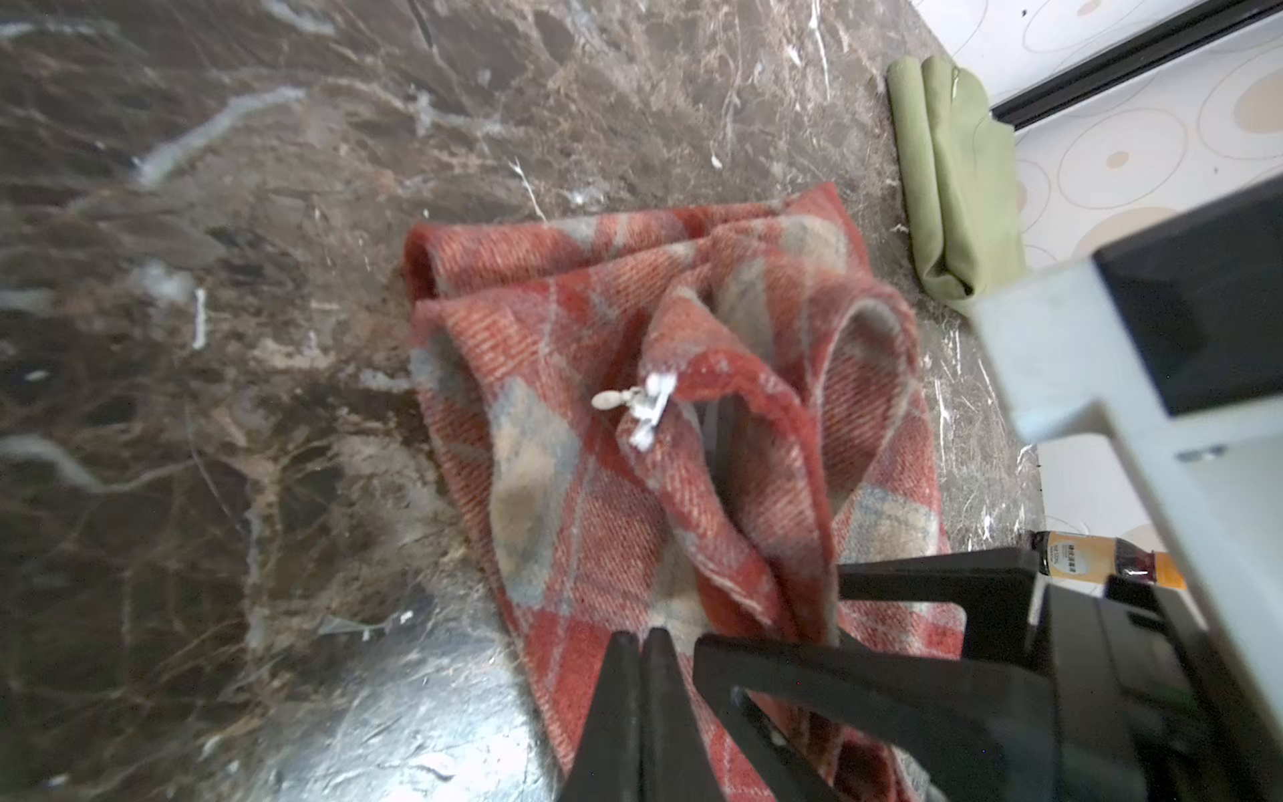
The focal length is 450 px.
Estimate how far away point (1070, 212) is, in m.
0.563
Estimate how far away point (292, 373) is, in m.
0.107
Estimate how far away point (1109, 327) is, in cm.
8.1
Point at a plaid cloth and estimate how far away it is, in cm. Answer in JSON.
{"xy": [617, 274], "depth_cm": 13.3}
